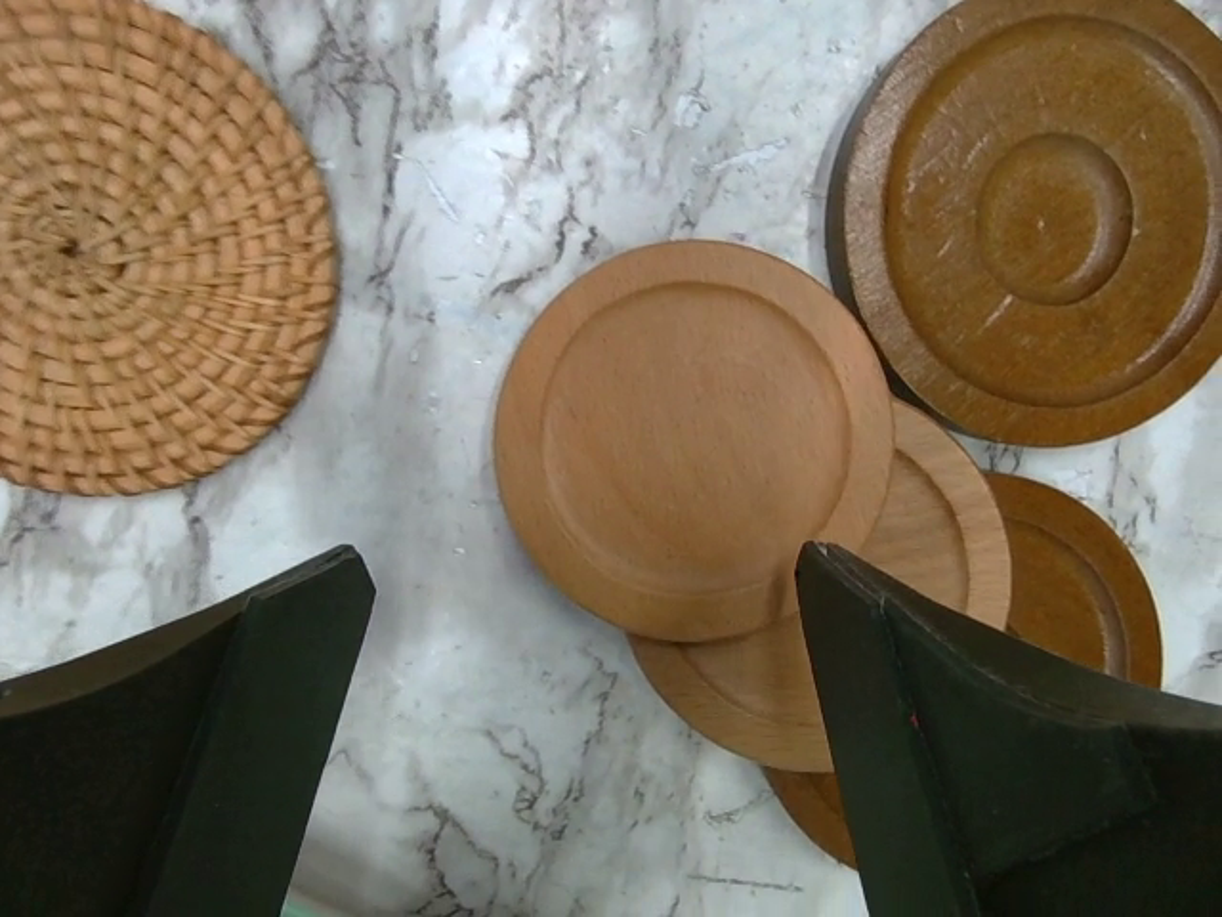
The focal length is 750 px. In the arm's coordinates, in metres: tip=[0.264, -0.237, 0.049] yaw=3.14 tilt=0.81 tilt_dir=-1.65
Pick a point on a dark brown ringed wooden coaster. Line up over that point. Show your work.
Dark brown ringed wooden coaster: at (1024, 205)
Where the gripper would land: (578, 543)
Gap right in the picture: about 0.110 m
Gap up in the picture: about 0.079 m
Picture right, in the arm's axes = (cos(yaw), sin(yaw)) = (cos(3.14), sin(3.14)) = (-1.000, 0.002)
Picture up, in the arm's axes = (-sin(yaw), cos(yaw)) = (-0.002, -1.000)
Move = gap right * picture right + gap up * picture up = 0.110 * (-1.000, 0.002) + 0.079 * (-0.002, -1.000) = (-0.110, -0.079) m
Goal = tip + move = (0.264, -0.237) + (-0.110, -0.079) = (0.154, -0.316) m
Distance to move = sqrt((-0.110)^2 + (-0.079)^2) = 0.135 m
Lined up before moving (within 0.02 m)? 0.135 >= 0.02, so no
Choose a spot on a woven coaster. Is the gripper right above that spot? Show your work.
Woven coaster: at (167, 249)
Where the gripper would land: (578, 543)
Gap right in the picture: about -0.089 m
Gap up in the picture: about 0.066 m
Picture right, in the arm's axes = (cos(yaw), sin(yaw)) = (cos(3.14), sin(3.14)) = (-1.000, 0.002)
Picture up, in the arm's axes = (-sin(yaw), cos(yaw)) = (-0.002, -1.000)
Move = gap right * picture right + gap up * picture up = -0.089 * (-1.000, 0.002) + 0.066 * (-0.002, -1.000) = (0.089, -0.066) m
Goal = tip + move = (0.264, -0.237) + (0.089, -0.066) = (0.353, -0.303) m
Distance to move = sqrt(0.089^2 + (-0.066)^2) = 0.111 m
Lined up (within 0.02 m)? 0.111 >= 0.02, so no
